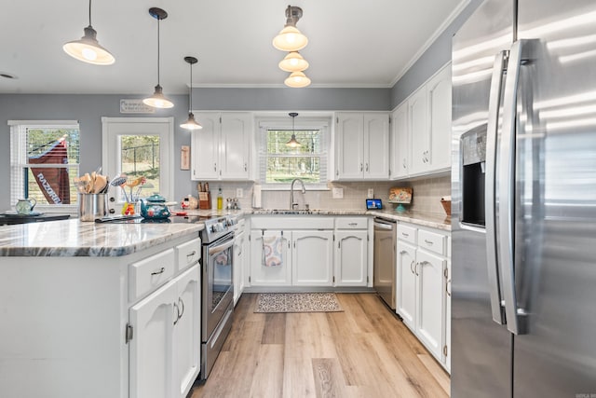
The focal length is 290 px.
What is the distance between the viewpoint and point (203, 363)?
1678 millimetres

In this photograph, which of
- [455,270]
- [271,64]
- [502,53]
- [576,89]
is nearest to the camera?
[576,89]

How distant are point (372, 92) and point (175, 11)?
2.35m

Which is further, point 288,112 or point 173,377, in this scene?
point 288,112

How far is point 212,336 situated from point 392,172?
2.66m

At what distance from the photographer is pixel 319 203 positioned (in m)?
3.89

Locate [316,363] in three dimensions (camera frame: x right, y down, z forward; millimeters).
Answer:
(119, 1079, 1893)

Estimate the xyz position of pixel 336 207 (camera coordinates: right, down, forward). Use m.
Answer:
(0.52, 0.11, 3.88)

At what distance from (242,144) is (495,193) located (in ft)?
10.1

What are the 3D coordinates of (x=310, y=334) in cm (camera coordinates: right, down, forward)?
(10, 107, 230)

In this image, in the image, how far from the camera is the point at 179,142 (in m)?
4.02

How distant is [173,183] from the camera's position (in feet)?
13.1

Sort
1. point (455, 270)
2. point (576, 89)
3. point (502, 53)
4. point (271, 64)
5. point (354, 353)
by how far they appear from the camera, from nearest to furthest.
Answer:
point (576, 89)
point (502, 53)
point (455, 270)
point (354, 353)
point (271, 64)

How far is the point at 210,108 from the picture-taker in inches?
142

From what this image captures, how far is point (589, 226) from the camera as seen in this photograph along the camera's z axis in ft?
2.00

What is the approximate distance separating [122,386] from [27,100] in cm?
491

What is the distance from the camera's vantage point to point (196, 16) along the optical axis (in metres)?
2.30

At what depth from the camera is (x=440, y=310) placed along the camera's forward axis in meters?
1.81

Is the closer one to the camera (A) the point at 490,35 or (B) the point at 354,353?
(A) the point at 490,35

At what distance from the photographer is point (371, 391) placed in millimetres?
1636

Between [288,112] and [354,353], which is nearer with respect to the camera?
[354,353]

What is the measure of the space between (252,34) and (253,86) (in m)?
1.08

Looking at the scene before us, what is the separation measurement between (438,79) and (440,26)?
1.49 ft
